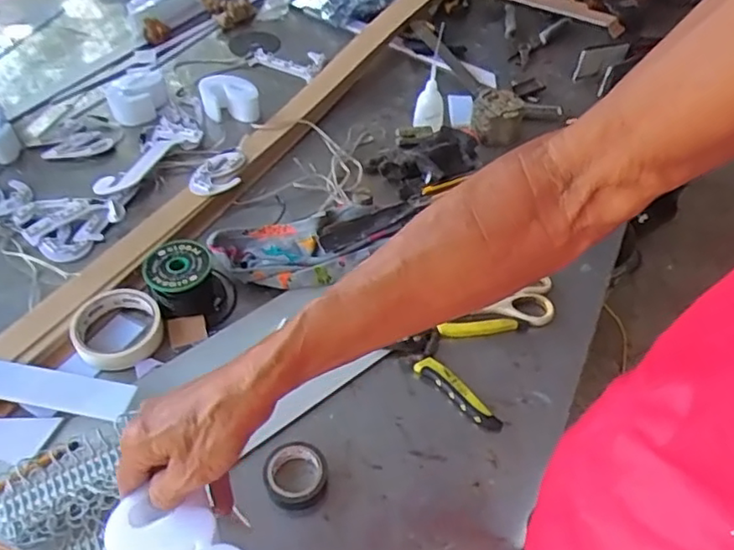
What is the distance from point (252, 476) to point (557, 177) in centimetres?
37.1

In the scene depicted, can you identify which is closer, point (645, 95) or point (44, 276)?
point (645, 95)

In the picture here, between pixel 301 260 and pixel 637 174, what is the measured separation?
42.8cm

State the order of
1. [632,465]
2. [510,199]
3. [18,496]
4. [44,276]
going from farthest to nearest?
[44,276], [18,496], [510,199], [632,465]

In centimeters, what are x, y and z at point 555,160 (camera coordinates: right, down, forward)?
(11.4, -6.9, 37.6)

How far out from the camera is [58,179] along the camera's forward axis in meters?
0.828

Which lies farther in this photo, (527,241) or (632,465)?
(527,241)

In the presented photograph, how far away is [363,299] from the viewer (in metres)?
0.389

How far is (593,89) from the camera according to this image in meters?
1.031

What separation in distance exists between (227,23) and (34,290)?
25.35 inches

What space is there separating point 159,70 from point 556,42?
0.696 m

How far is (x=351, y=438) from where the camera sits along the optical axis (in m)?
0.597

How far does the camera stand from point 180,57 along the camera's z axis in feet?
3.448

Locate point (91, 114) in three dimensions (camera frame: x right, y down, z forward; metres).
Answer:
(-0.410, -0.239, 0.928)

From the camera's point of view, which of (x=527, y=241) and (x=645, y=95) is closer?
(x=645, y=95)

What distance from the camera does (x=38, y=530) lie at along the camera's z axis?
513 mm

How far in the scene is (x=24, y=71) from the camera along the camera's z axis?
1005mm

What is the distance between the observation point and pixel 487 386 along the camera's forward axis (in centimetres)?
63.9

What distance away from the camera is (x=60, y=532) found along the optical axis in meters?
0.516

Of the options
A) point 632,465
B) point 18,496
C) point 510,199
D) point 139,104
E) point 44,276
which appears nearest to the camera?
point 632,465

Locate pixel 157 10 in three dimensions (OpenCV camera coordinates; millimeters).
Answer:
(-375, -473, 1113)

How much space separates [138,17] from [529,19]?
70.9cm

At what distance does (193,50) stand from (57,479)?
2.536 ft
